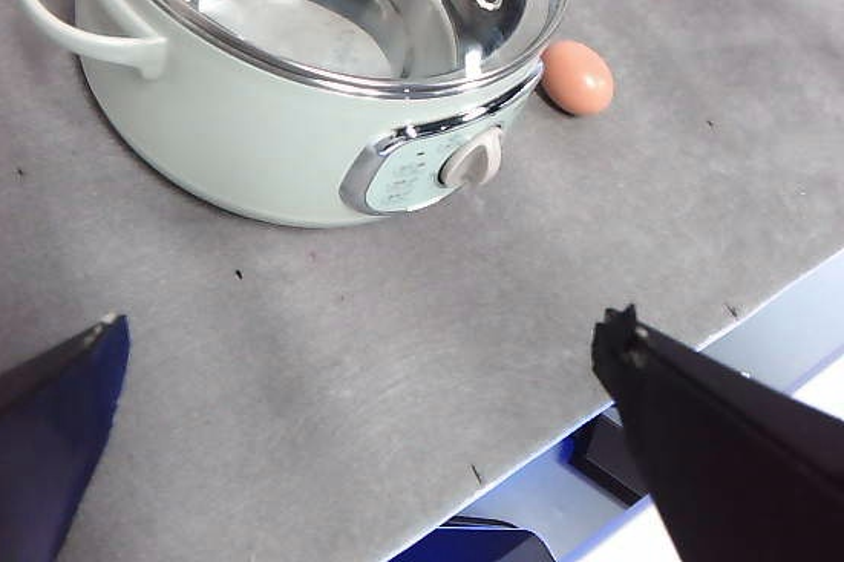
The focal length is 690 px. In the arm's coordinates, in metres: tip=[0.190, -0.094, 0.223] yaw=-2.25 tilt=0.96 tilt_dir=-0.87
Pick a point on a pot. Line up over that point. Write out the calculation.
Pot: pixel (311, 29)
Where the gripper would land: (237, 517)
Error right in the picture: about 0.017 m
Error up in the picture: about 0.294 m
Picture right, in the arm's axes = (cos(yaw), sin(yaw)) = (cos(-2.25), sin(-2.25)) = (-0.628, -0.778)
Picture up, in the arm's axes = (-sin(yaw), cos(yaw)) = (0.778, -0.628)
Move = error right * picture right + error up * picture up = 0.017 * (-0.628, -0.778) + 0.294 * (0.778, -0.628) = (0.218, -0.198) m
New position = tip + move = (0.190, -0.094) + (0.218, -0.198) = (0.408, -0.292) m
Length of the move = sqrt(0.218^2 + (-0.198)^2) = 0.294 m
Lined up before moving (within 0.02 m)? 0.294 >= 0.02, so no
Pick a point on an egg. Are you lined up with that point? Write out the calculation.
Egg: pixel (576, 80)
Where the gripper would land: (237, 517)
Error right in the picture: about 0.206 m
Error up in the picture: about 0.286 m
Picture right, in the arm's axes = (cos(yaw), sin(yaw)) = (cos(-2.25), sin(-2.25)) = (-0.628, -0.778)
Picture up, in the arm's axes = (-sin(yaw), cos(yaw)) = (0.778, -0.628)
Move = error right * picture right + error up * picture up = 0.206 * (-0.628, -0.778) + 0.286 * (0.778, -0.628) = (0.093, -0.340) m
New position = tip + move = (0.190, -0.094) + (0.093, -0.340) = (0.283, -0.434) m
Length of the move = sqrt(0.093^2 + (-0.340)^2) = 0.352 m
Lined up (within 0.02 m)? 0.352 >= 0.02, so no
